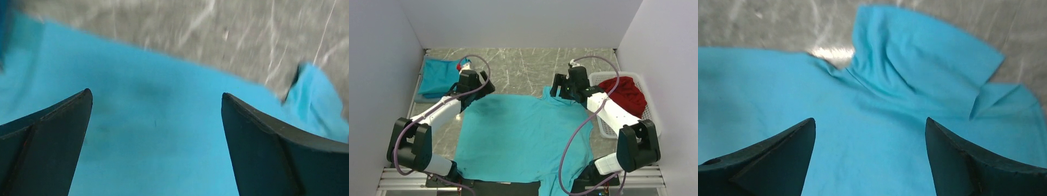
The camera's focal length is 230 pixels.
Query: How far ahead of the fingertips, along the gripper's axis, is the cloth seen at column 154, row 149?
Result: Approx. 1.4 centimetres.
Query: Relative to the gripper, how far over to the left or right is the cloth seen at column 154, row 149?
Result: Left 0.6 centimetres.
